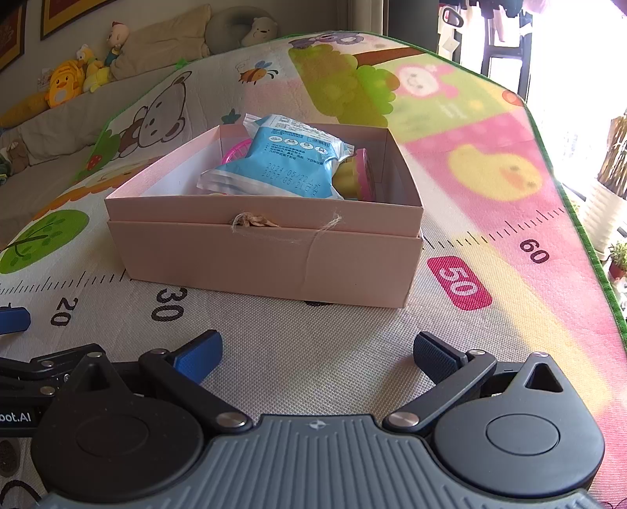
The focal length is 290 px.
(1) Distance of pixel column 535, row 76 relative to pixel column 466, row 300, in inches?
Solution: 110.9 in
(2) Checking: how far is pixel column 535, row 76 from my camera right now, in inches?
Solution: 62.6 in
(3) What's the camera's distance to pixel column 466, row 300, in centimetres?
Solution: 18.1 cm
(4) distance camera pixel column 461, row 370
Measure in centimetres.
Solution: 7.3 cm
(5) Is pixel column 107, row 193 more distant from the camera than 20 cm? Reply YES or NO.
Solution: YES
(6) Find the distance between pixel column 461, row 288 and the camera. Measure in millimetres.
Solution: 190 mm
